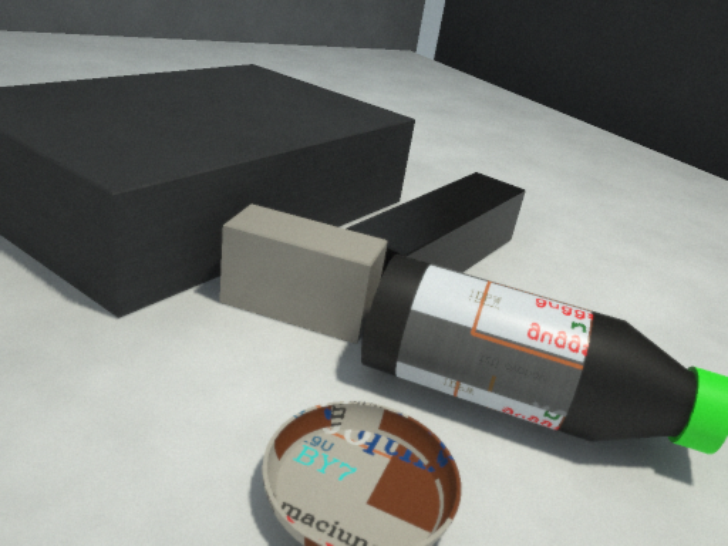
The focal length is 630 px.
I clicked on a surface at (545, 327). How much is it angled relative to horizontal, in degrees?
29
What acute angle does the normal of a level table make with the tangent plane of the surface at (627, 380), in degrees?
35
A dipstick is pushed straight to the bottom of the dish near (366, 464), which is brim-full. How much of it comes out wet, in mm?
9
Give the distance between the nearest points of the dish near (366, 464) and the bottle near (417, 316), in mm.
20
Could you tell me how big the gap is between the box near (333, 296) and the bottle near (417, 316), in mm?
9
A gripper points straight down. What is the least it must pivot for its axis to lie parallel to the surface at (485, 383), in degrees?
5
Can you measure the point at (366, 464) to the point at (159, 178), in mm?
144
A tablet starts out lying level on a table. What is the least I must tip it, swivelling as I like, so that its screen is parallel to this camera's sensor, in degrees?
61
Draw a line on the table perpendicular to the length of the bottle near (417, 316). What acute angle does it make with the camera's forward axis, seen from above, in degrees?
19
